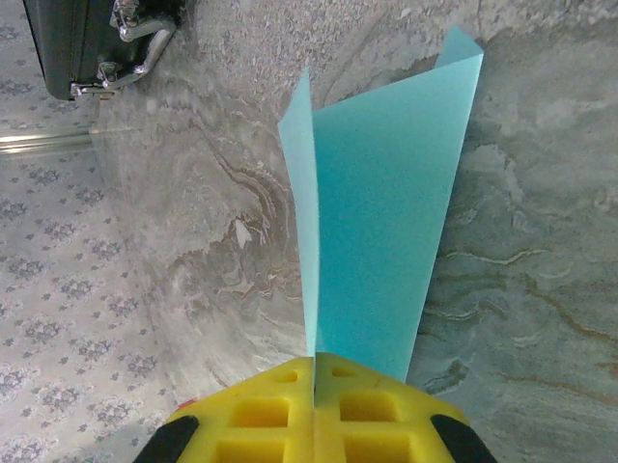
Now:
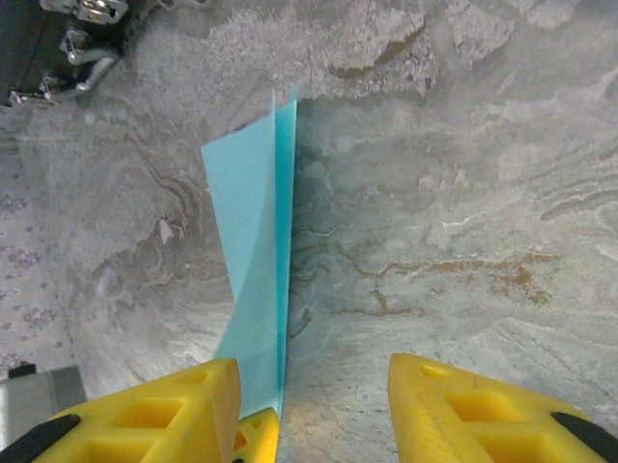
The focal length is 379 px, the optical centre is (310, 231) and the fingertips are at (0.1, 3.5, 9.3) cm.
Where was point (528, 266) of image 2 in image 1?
out of view
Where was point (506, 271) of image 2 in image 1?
out of view
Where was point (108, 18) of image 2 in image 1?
out of view
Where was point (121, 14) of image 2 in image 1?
out of view
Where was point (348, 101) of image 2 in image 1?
[571, 33]
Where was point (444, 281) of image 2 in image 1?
out of view
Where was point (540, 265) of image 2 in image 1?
out of view
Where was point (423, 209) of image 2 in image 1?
out of view
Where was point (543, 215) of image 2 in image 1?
out of view
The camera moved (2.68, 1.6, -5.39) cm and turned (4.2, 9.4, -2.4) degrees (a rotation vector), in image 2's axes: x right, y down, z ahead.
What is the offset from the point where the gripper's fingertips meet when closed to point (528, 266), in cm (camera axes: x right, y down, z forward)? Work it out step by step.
Same point in image 1: out of view, so can't triangulate
Depth ≈ 10.4 cm
Right of the camera = (x - centre x) · depth / focal length = (528 - 310) · 10.4 / 379 = 6.0 cm
Down from the camera = (y - centre y) · depth / focal length = (266 - 231) · 10.4 / 379 = 1.0 cm
Offset = (right, down, depth) - fingertips = (6.0, 1.0, 10.4) - (0.1, 3.5, 9.3) = (5.9, -2.5, 1.1) cm
If I closed now, would that point be between the fingertips? no
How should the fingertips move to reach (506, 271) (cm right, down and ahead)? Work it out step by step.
Same point in image 1: out of view, so can't triangulate
Depth ≈ 10.9 cm
Right of the camera = (x - centre x) · depth / focal length = (506 - 310) · 10.9 / 379 = 5.6 cm
Down from the camera = (y - centre y) · depth / focal length = (271 - 231) · 10.9 / 379 = 1.2 cm
Offset = (right, down, depth) - fingertips = (5.6, 1.2, 10.9) - (0.1, 3.5, 9.3) = (5.5, -2.3, 1.6) cm
If I closed now, would that point be between the fingertips? no
